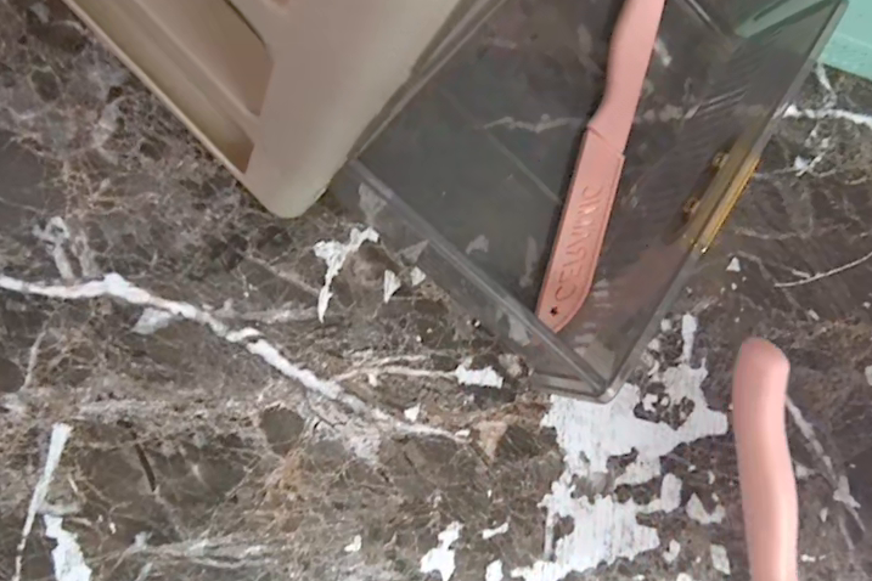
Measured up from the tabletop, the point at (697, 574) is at zero centimetres.
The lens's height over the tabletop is thirty-two centimetres.
